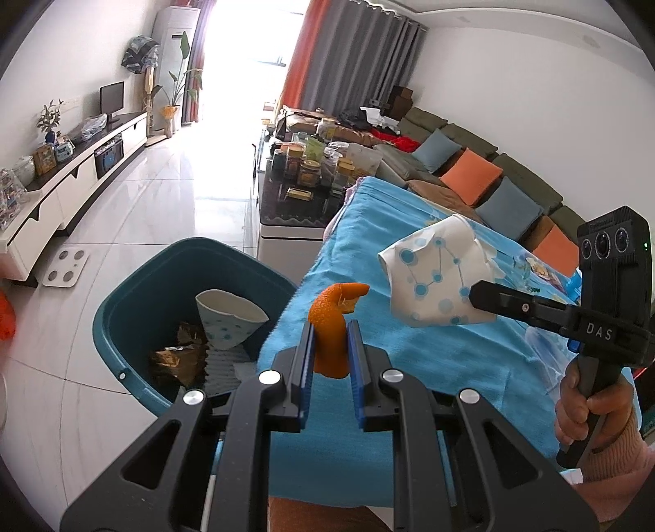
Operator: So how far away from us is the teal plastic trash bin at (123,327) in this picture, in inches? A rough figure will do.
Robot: 8 inches
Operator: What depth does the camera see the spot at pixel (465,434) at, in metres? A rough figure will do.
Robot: 0.05 metres
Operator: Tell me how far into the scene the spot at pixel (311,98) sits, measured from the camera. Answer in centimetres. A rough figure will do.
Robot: 292 centimetres
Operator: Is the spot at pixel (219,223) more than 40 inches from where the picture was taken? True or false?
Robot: true
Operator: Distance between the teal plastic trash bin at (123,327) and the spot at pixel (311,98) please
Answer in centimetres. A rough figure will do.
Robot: 359 centimetres
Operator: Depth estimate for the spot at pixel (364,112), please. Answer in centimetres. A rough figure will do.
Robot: 248 centimetres
